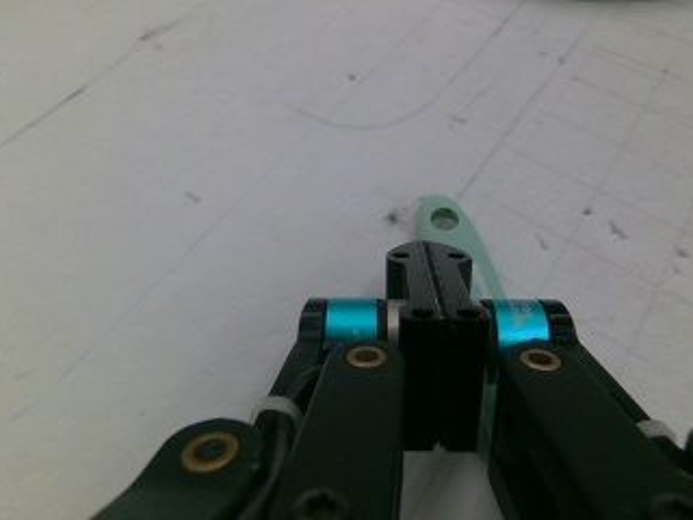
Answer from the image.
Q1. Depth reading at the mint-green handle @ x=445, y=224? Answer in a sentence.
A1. From the viewpoint of this photo, the mint-green handle @ x=445, y=224 is 12.6 centimetres away.

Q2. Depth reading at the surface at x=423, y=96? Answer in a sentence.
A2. From the viewpoint of this photo, the surface at x=423, y=96 is 14.8 centimetres away.

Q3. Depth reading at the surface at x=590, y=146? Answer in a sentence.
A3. From the viewpoint of this photo, the surface at x=590, y=146 is 13.3 centimetres away.

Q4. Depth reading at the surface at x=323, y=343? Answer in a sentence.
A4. From the viewpoint of this photo, the surface at x=323, y=343 is 8.0 centimetres away.

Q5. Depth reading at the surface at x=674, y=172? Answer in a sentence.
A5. From the viewpoint of this photo, the surface at x=674, y=172 is 12.7 centimetres away.

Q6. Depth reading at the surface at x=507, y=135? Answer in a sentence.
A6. From the viewpoint of this photo, the surface at x=507, y=135 is 13.8 centimetres away.

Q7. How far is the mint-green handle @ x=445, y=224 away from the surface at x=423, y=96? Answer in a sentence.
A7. The Euclidean distance from the mint-green handle @ x=445, y=224 to the surface at x=423, y=96 measures 4.8 centimetres.

